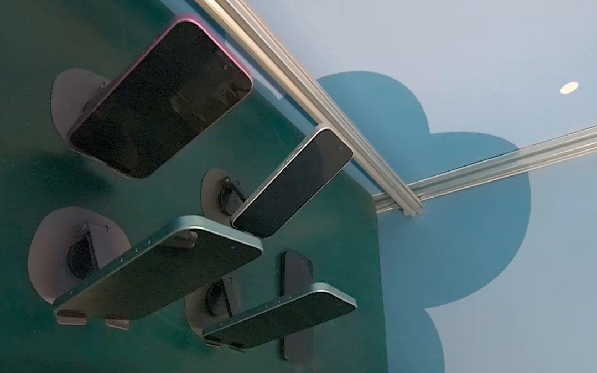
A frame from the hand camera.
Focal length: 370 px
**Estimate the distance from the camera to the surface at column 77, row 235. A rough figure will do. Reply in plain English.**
31 cm.

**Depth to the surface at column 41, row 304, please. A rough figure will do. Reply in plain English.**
Looks like 27 cm.

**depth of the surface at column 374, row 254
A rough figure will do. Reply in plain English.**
81 cm from the camera.

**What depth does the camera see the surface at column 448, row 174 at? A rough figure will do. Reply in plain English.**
83 cm, roughly.

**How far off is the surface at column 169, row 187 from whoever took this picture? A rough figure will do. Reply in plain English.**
Around 40 cm.

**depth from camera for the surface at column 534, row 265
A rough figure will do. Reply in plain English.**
70 cm or so.

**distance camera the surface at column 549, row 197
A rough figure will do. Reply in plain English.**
73 cm from the camera.

